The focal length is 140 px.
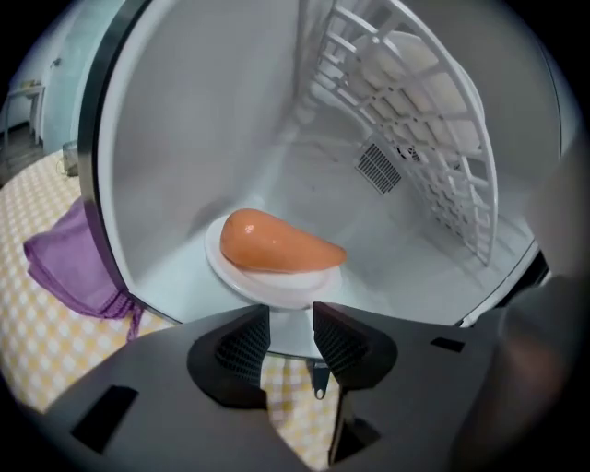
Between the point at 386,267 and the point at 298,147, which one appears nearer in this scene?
the point at 298,147

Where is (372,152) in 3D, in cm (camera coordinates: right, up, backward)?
(11.4, 12.0, -16.8)

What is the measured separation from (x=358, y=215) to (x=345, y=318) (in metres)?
0.193

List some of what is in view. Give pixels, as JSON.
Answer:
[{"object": "fridge", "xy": [183, 128]}]

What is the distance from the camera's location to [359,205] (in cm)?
21.2

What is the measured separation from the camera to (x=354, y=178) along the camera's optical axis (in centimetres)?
19.0

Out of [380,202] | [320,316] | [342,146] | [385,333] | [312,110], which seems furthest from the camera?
[380,202]

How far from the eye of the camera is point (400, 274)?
22.6 centimetres

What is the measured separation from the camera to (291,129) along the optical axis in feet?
0.505

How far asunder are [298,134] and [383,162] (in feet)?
0.437

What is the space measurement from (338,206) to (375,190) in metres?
0.066

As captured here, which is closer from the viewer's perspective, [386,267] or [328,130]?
[328,130]

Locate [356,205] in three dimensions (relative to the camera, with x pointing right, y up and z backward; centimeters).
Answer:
(10.0, 5.0, -21.2)

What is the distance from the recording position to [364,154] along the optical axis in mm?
171

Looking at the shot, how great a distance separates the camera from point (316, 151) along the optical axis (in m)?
0.171

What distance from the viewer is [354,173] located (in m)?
0.186

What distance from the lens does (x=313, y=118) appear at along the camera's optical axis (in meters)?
0.147

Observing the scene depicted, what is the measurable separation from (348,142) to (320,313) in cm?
20.4
